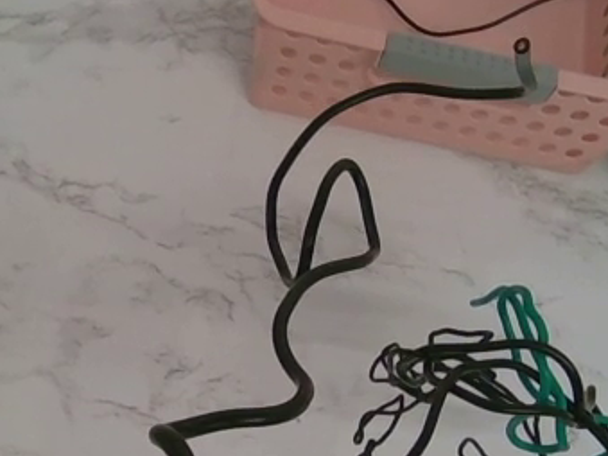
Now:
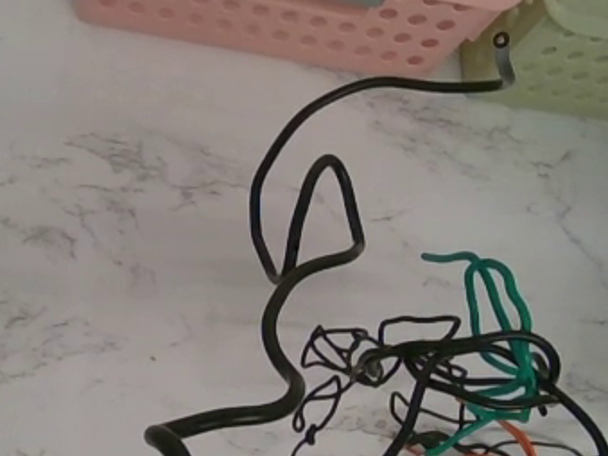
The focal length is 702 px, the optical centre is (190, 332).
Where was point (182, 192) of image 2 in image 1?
hidden
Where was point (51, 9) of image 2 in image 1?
[226, 95]
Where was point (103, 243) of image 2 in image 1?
[258, 307]
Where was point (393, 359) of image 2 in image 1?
moved
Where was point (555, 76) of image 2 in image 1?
out of view
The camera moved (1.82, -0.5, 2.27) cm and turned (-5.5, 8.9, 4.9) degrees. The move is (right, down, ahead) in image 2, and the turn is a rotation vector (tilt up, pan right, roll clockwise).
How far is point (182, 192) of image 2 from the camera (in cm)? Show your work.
Same point in image 1: hidden, so can't triangulate
Depth by eye ≈ 34.8 cm
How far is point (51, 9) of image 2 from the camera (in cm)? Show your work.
Same point in image 1: (226, 95)
Lens distortion: small
Without the rotation = (226, 95) rotated by (5.5, -8.9, -4.9) degrees = (92, 18)
Disparity in x = 92 - 51 = 41 px
Pixels from centre = 92 - 190 = -98 px
Depth = (focal length * move right - pixels from centre * move ahead) / disparity = (702 * 1.82 - (-98) * 2.27) / 41 = (1277.64 - (-222.46)) / 41 = 1500.1 / 41 = 36.6 cm
